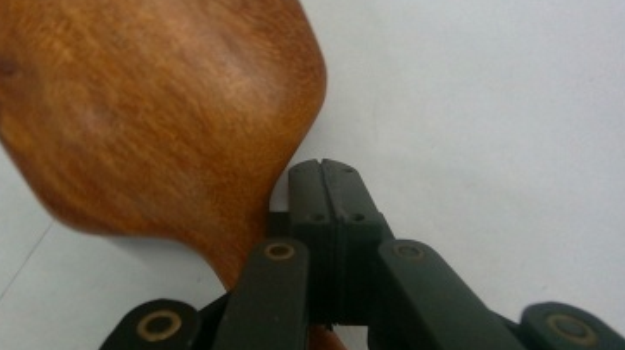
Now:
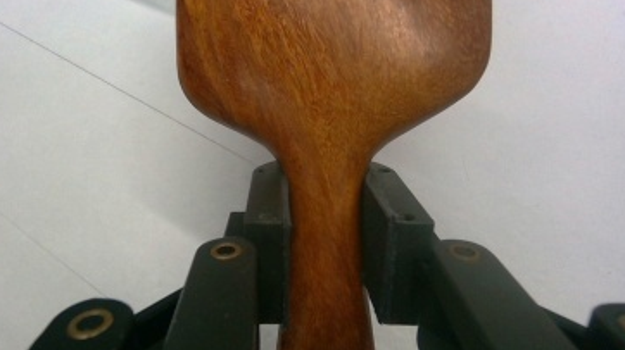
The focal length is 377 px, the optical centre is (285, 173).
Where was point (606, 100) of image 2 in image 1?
[617, 16]
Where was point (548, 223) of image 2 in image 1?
[478, 213]
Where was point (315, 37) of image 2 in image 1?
moved
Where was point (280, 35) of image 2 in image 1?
moved
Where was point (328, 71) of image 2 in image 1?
moved
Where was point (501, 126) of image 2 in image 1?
[443, 55]
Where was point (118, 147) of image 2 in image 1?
out of view
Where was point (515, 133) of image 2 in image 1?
[462, 68]
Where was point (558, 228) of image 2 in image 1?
[491, 221]
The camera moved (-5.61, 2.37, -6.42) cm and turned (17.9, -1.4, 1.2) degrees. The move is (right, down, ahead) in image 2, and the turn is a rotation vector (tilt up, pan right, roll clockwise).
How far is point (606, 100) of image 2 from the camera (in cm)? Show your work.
Same point in image 1: (617, 16)
Lens distortion: small
With the camera's turn undone = (617, 16) rotated by (-17.9, 1.4, -1.2) degrees = (605, 134)
Parallax in y = 134 - 100 = 34 px
Pixels from centre = 134 - 173 = -39 px
Depth = (focal length × move down - pixels from centre × move ahead) / parallax = (377 × 2.37 - (-39) × (-6.42)) / 34 = (893.49 - 250.38) / 34 = 643.11 / 34 = 18.9 cm
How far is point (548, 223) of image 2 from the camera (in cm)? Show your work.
Same point in image 1: (478, 213)
Lens distortion: small
With the camera's turn undone = (478, 213) rotated by (-17.9, 1.4, -1.2) degrees = (510, 337)
Parallax in y = 337 - 223 = 114 px
Pixels from centre = 337 - 173 = 164 px
Depth = (focal length × move down - pixels from centre × move ahead) / parallax = (377 × 2.37 - 164 × (-6.42)) / 114 = (893.49 - (-1052.88)) / 114 = 1946.37 / 114 = 17.1 cm
